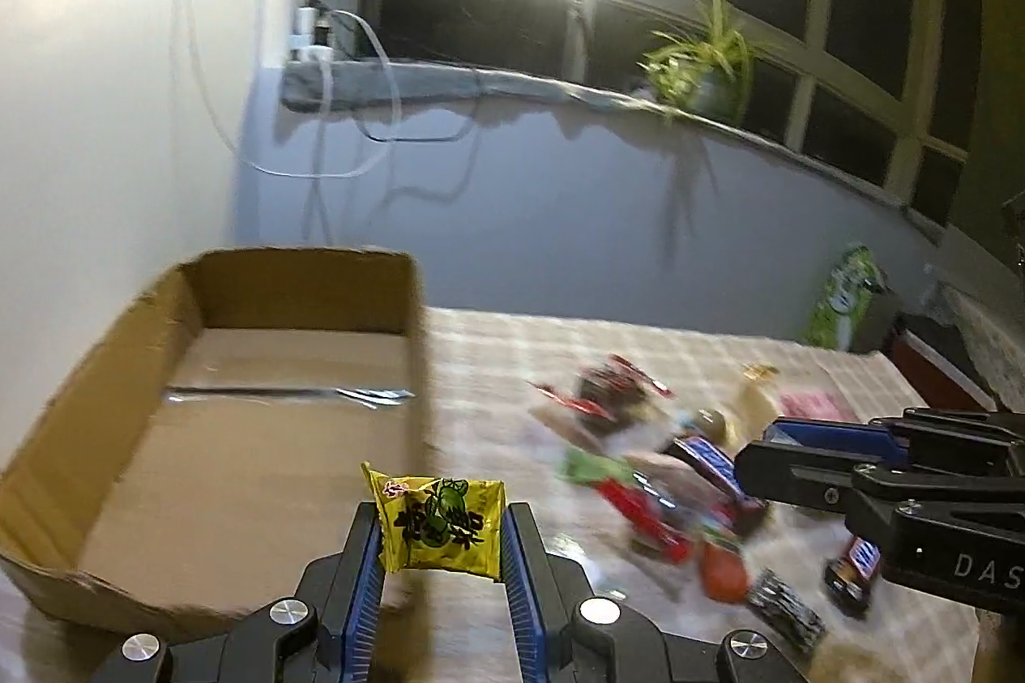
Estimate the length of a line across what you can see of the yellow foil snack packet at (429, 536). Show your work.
Real size ≈ 2.3 cm
Edges: (427, 569), (435, 477)
Apparent size = √((435 - 427)² + (569 - 477)²) = 92 px
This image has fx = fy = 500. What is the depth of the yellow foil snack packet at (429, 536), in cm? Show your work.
Distance = focal length · real size / apparent size = 500 · 2.3 / 92 = 12.5 cm
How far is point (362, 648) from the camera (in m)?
0.07
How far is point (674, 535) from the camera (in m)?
0.20
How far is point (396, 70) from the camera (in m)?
0.62
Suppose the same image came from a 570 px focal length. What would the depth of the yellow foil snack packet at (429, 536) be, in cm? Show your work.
Distance = focal length · real size / apparent size = 570 · 2.3 / 92 = 14.2 cm
